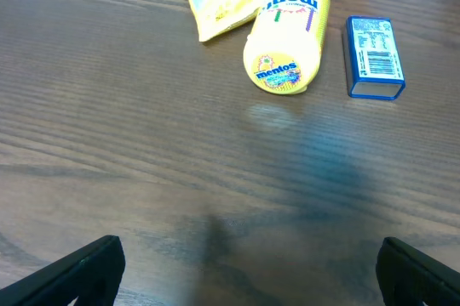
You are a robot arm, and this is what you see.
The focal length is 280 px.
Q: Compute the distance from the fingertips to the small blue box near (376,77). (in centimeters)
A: Approx. 17.7 cm.
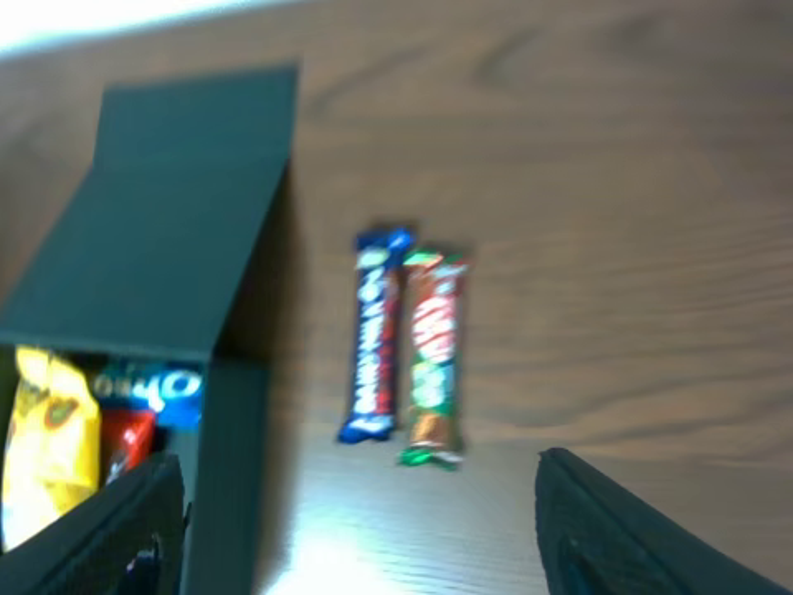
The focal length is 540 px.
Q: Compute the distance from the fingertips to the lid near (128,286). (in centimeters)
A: Approx. 33.5 cm.
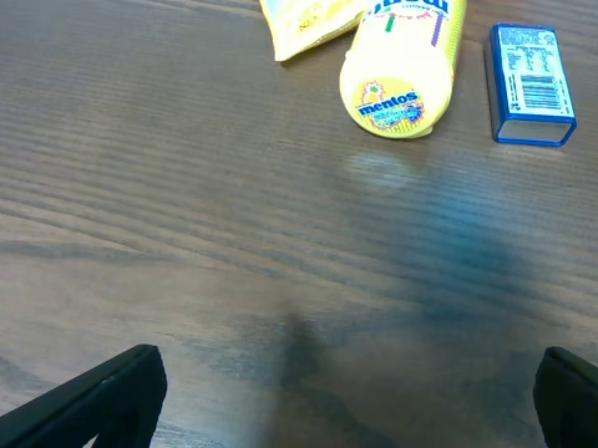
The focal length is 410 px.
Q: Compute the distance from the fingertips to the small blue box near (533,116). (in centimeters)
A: Approx. 17.6 cm.
